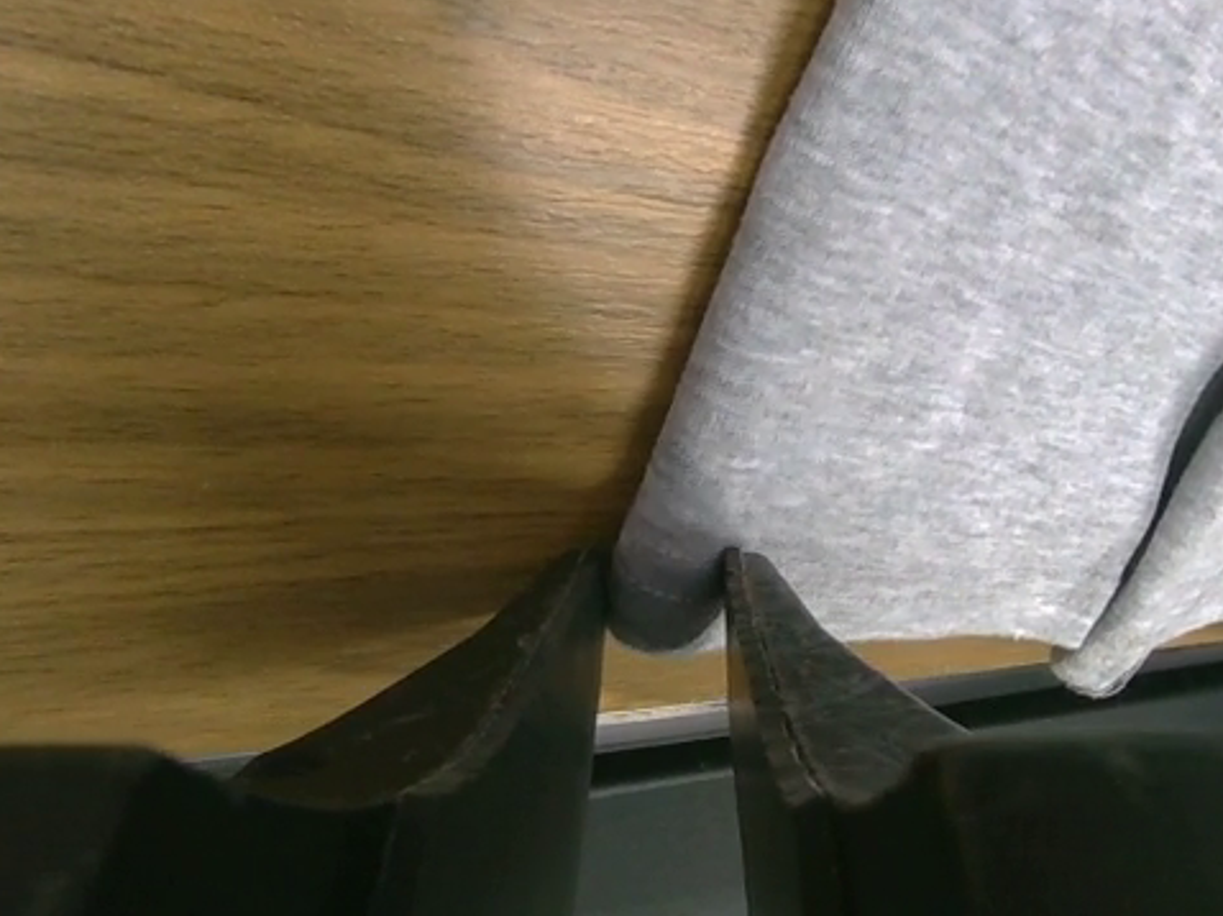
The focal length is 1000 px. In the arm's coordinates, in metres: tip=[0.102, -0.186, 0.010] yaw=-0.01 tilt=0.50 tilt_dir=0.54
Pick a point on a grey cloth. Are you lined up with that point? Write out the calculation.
Grey cloth: pixel (1150, 113)
Where the gripper would land: (658, 564)
Gap right in the picture ≈ 0.077 m
Gap up in the picture ≈ 0.057 m
Picture right, in the arm's axes = (cos(yaw), sin(yaw)) = (cos(-0.01), sin(-0.01)) = (1.000, -0.010)
Picture up, in the arm's axes = (-sin(yaw), cos(yaw)) = (0.010, 1.000)
Move = gap right * picture right + gap up * picture up = 0.077 * (1.000, -0.010) + 0.057 * (0.010, 1.000) = (0.078, 0.056) m
New position = tip + move = (0.102, -0.186) + (0.078, 0.056) = (0.180, -0.130) m
Length of the move = sqrt(0.078^2 + 0.056^2) = 0.096 m
Lined up (within 0.02 m)? 0.096 >= 0.02, so no
